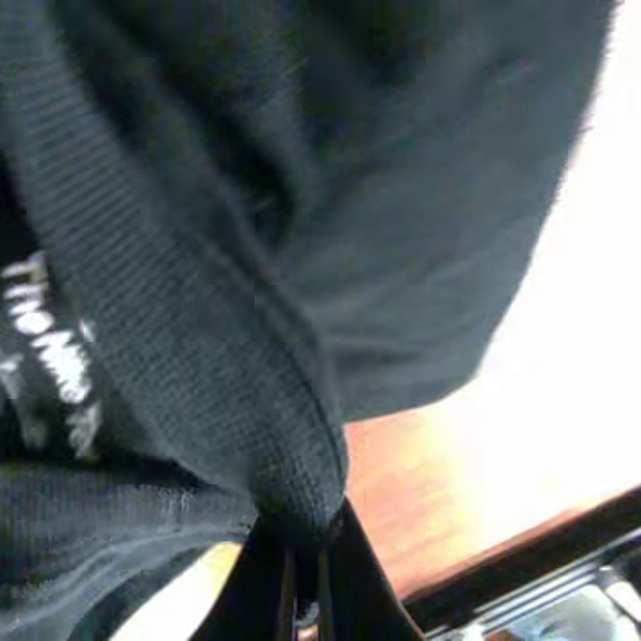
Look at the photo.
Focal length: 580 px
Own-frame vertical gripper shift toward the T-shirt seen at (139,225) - up
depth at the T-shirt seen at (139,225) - 11.3 centimetres
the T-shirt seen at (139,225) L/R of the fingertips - left
